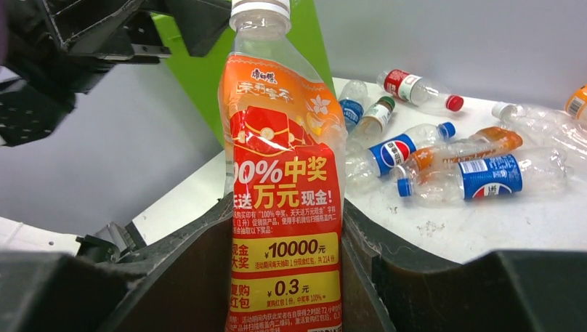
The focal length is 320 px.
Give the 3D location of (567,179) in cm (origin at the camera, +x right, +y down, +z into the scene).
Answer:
(40.4, 1.9, 46.0)

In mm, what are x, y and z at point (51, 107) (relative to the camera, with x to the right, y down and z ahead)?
(-253, -61, 325)

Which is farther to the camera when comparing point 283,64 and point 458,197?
point 458,197

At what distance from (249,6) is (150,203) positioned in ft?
2.659

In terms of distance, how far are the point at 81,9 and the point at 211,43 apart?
113 mm

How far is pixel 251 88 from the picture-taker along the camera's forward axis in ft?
0.365

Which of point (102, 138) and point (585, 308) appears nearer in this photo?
point (585, 308)

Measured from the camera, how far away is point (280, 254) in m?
0.100

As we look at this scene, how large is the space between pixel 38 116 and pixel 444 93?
68.6 cm

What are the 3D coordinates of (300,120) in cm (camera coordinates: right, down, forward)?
(0.3, -1.7, 11.5)

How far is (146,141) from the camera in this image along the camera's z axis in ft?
2.554

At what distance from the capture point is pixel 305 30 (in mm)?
614

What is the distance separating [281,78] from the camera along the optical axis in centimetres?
12.1

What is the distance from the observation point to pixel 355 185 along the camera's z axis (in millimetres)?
598

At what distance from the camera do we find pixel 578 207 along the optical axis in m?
0.430

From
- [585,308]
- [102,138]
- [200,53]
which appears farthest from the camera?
[102,138]

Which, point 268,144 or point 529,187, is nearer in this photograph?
point 268,144

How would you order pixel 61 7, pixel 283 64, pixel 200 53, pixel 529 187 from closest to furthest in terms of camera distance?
pixel 283 64 < pixel 61 7 < pixel 200 53 < pixel 529 187

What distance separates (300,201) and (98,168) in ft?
2.535

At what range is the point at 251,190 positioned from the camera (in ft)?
0.333

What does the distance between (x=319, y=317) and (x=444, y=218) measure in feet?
1.470

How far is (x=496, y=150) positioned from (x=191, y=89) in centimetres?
56.6

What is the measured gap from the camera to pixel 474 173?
0.466 metres
